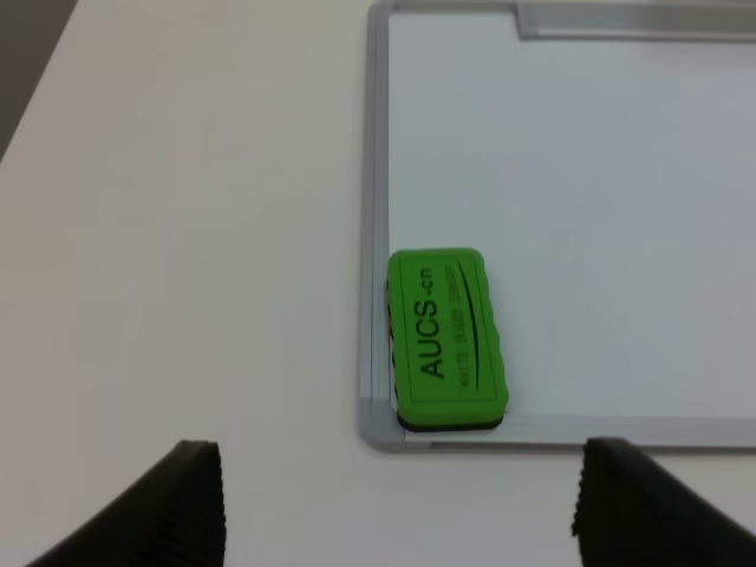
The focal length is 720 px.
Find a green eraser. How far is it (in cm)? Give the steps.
Pixel: (448, 340)
Edge pixels: (392, 344), (498, 335)
Size in pixels = √((498 - 392)² + (344 - 335)²) = 106 px
True size ≈ 5.9 cm
Distance = focal length · true size / size in pixels = 720 · 5.9 / 106 = 40.1 cm
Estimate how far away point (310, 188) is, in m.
0.49
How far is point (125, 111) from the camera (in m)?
0.53
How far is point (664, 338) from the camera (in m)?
0.43
